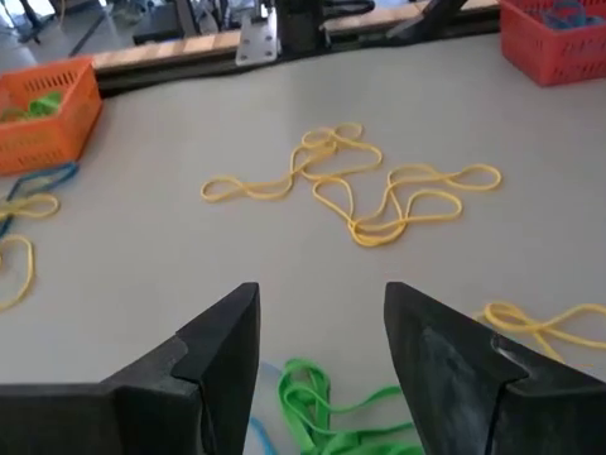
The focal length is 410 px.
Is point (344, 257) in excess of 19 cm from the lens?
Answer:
Yes.
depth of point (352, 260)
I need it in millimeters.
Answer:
Around 276 mm.
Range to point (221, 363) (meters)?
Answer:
That's 0.067 m.
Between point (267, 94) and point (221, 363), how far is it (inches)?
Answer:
roughly 16.8 in
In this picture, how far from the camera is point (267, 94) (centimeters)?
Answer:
Close to 45.8 cm.
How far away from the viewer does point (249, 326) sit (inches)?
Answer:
Somewhere near 3.4 in.
